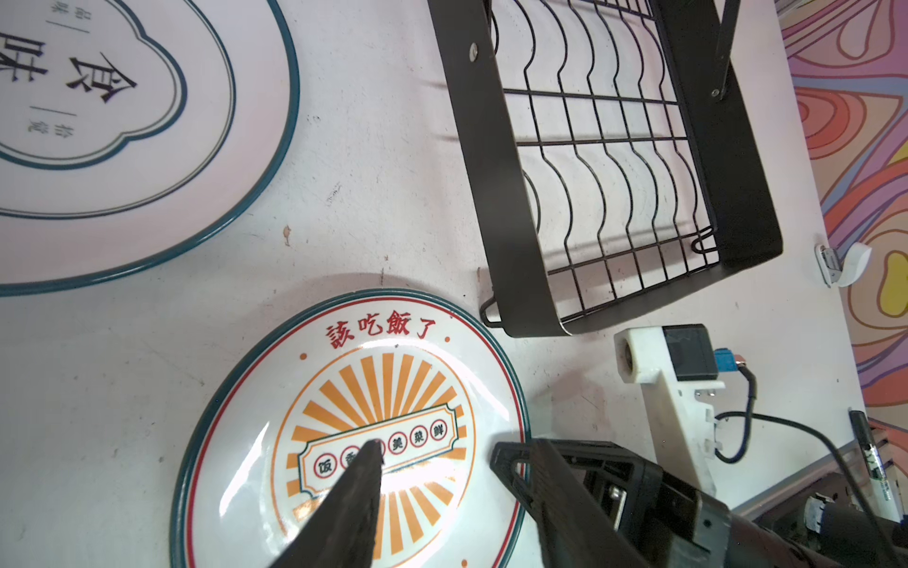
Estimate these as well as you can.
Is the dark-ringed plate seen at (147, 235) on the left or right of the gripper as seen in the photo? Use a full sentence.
Compared with the jaws, the dark-ringed plate seen at (147, 235) is off to the left.
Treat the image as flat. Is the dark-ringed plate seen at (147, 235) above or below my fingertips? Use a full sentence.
In the image, the dark-ringed plate seen at (147, 235) is above the fingertips.
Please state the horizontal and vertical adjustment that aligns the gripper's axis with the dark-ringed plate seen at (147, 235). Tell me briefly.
Move 14.5 centimeters to the left and 3.7 centimeters up.
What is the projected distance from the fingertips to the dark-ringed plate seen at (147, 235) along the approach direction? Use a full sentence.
In the pointing direction, the distance still to close between the jaws and the dark-ringed plate seen at (147, 235) is 8.3 centimeters.
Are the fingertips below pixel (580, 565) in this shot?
No.
